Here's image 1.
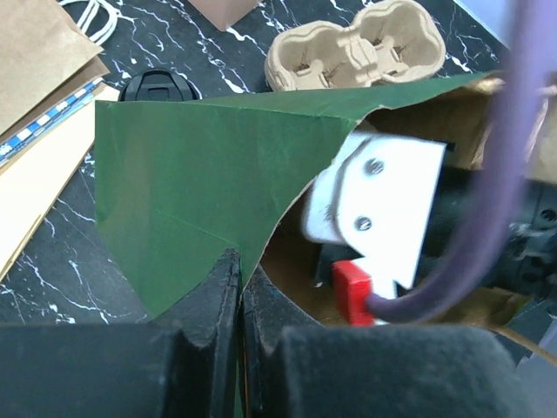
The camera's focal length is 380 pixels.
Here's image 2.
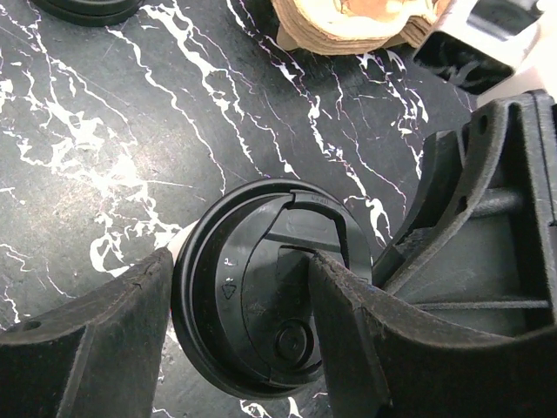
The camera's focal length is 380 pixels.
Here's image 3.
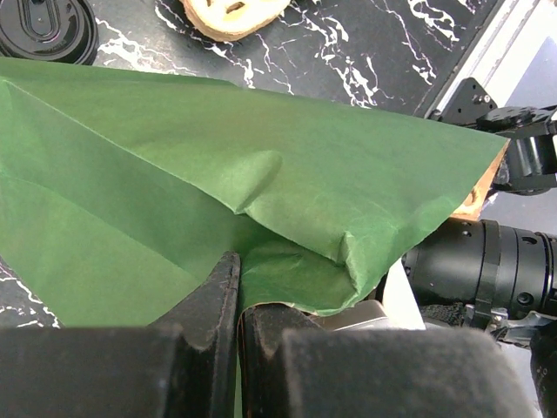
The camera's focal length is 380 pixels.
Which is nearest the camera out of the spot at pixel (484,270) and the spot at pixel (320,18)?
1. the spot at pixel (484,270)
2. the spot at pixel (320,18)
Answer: 1.
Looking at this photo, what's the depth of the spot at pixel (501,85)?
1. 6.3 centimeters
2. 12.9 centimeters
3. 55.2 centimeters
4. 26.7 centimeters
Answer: 3.
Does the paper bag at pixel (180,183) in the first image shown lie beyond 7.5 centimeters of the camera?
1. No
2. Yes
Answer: 2.
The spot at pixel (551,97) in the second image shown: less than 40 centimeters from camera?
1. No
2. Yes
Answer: 2.
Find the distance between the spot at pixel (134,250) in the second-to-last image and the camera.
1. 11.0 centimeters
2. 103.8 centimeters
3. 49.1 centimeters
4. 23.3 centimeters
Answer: 4.
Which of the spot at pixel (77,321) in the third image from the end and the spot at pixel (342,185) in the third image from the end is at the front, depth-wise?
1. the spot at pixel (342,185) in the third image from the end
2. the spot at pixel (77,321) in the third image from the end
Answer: 1.
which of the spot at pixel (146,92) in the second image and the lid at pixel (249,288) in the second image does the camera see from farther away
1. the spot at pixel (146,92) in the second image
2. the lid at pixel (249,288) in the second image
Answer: 1.
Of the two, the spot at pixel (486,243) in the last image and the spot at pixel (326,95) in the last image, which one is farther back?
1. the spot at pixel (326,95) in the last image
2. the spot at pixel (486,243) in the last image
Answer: 1.
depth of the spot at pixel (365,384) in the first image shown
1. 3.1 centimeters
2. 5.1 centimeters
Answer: 1.
